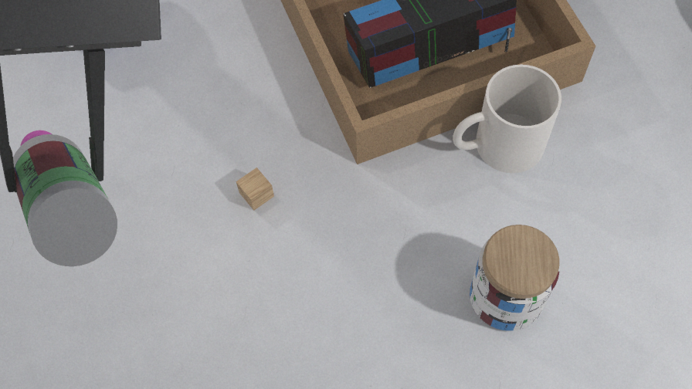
Please verify whether the lens is less than 1700 mm from the jar @ x=514, y=277. Return a boolean.
True
What is the depth value of the mug @ x=517, y=106? Use a full sentence.
In this image, the depth of the mug @ x=517, y=106 is roughly 1077 mm.
Tell me the distance from the camera to the box @ x=422, y=33. Use a full sentence.
The box @ x=422, y=33 is at a depth of 1063 mm.
I'd like the distance from the camera to the bottle @ x=62, y=201. Use a full sentence.
The z-distance from the camera to the bottle @ x=62, y=201 is 576 mm.
I need to know which of pixel x=47, y=230 and pixel x=369, y=19 is farther from the camera. Use a full sentence.
Between pixel x=369, y=19 and pixel x=47, y=230, the one that lies farther from the camera is pixel x=369, y=19.
Please report the distance between the lens and pixel x=353, y=116. Use a full sentence.
The distance between the lens and pixel x=353, y=116 is 1015 mm.
